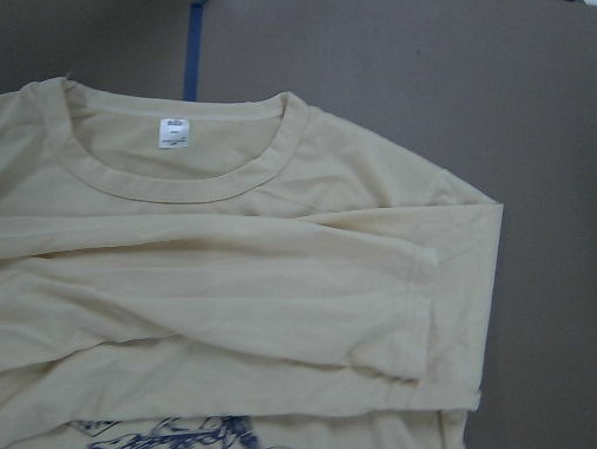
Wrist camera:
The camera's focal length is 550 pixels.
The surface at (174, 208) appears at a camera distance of 379 mm.
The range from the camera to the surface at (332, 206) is 401 mm.
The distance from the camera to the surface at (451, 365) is 375 mm.
